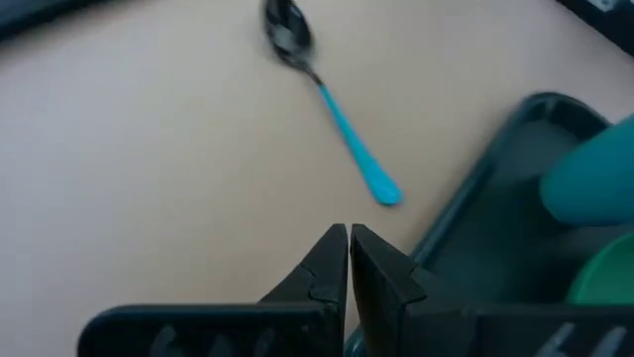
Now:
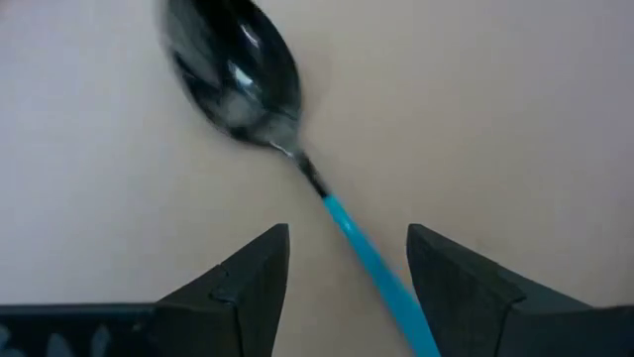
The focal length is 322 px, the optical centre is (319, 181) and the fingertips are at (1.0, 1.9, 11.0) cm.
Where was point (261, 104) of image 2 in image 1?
[295, 42]
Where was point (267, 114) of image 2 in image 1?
[301, 48]
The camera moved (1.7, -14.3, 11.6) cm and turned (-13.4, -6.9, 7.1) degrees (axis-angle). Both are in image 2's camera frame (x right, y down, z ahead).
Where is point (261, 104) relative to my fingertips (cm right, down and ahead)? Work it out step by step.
Match in image 1: (295, 42)
Lens distortion: small
Without the rotation = (295, 42) rotated by (13.4, 6.9, -7.1) degrees = (309, -56)
Parallax in y = -56 − 104 = -160 px
Pixels from centre = -56 − 181 = -237 px
Depth = (focal length × move down − pixels from centre × move ahead) ÷ parallax = (322 × (-14.3) − (-237) × 11.6) ÷ (-160) = (-4604.6 − (-2749.2)) ÷ (-160) = -1855.4 ÷ (-160) = 11.6 cm
Right of the camera = (x − centre x) × depth ÷ focal length = (261 − 319) × 11.6 ÷ 322 = -2.1 cm
Down from the camera = (y − centre y) × depth ÷ focal length = (104 − 181) × 11.6 ÷ 322 = -2.8 cm
Offset = (right, down, depth) − fingertips = (-2.1, -2.8, 11.6) − (1.0, 1.9, 11.0) = (-3.1, -4.7, 0.6) cm
Between the fingers? no
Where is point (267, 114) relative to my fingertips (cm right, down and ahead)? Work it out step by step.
Match in image 1: (301, 48)
Lens distortion: small
Without the rotation = (301, 48) rotated by (13.4, 6.9, -7.1) degrees = (316, -50)
Parallax in y = -50 − 114 = -164 px
Pixels from centre = -50 − 181 = -231 px
Depth = (focal length × move down − pixels from centre × move ahead) ÷ parallax = (322 × (-14.3) − (-231) × 11.6) ÷ (-164) = (-4604.6 − (-2679.6)) ÷ (-164) = -1925 ÷ (-164) = 11.7 cm
Right of the camera = (x − centre x) × depth ÷ focal length = (267 − 319) × 11.7 ÷ 322 = -1.9 cm
Down from the camera = (y − centre y) × depth ÷ focal length = (114 − 181) × 11.7 ÷ 322 = -2.4 cm
Offset = (right, down, depth) − fingertips = (-1.9, -2.4, 11.7) − (1.0, 1.9, 11.0) = (-2.9, -4.3, 0.7) cm
Between the fingers? no
